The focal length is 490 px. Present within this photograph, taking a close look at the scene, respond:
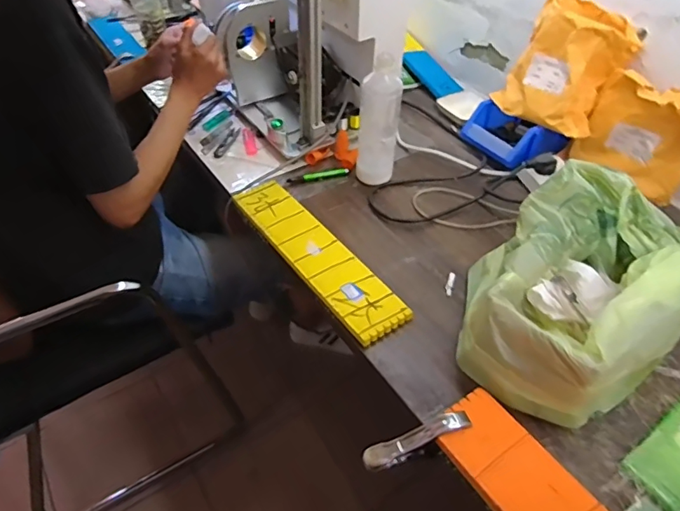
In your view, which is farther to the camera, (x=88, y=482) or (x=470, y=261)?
(x=88, y=482)

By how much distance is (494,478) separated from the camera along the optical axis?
1.571 ft

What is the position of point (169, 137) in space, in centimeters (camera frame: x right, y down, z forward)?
(-28.5, -19.7, 80.8)

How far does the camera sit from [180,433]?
125.2 cm

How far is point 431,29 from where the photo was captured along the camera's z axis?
1093 millimetres

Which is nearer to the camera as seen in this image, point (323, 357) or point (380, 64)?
point (380, 64)

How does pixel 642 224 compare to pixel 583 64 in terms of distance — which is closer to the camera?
pixel 642 224

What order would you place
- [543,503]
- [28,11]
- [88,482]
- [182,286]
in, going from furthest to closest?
[88,482]
[182,286]
[28,11]
[543,503]

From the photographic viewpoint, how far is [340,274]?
681mm

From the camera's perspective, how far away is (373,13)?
782mm

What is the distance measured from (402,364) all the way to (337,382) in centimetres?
67.3

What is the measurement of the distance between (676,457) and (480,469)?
20.3cm

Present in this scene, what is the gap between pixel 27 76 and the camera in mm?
653

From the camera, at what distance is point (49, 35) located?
0.631 m

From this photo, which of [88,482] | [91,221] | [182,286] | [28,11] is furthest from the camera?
[88,482]

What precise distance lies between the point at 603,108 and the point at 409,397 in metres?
0.579

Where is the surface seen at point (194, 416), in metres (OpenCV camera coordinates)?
(-0.384, 0.422, 1.269)

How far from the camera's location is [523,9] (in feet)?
3.015

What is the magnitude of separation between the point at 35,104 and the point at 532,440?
75.9cm

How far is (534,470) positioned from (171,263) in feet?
2.131

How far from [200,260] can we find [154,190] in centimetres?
15.2

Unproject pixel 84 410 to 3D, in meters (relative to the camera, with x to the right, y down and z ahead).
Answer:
(-0.652, 0.395, 1.223)

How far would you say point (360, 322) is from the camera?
0.622m
